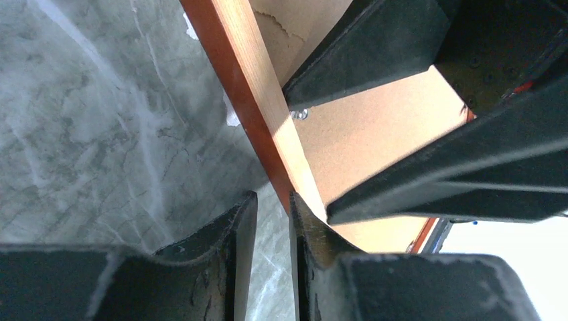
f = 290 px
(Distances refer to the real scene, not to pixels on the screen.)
The estimated distance from pixel <289, 175> to pixel <546, 144> is 9.6 centimetres.
The distance from pixel <467, 87> to pixel <319, 132> is 7.4 centimetres.
Pixel <525, 140> and pixel <95, 128> sit about 11.9 centimetres from each other.
The camera depth at pixel <546, 144> is 6.4 centimetres.
Pixel <234, 261> appears at a camera distance of 9.7 centimetres.
Pixel <319, 132> is at a depth of 16.7 centimetres.
The camera is separated from pixel <289, 175> by 14.2 centimetres.
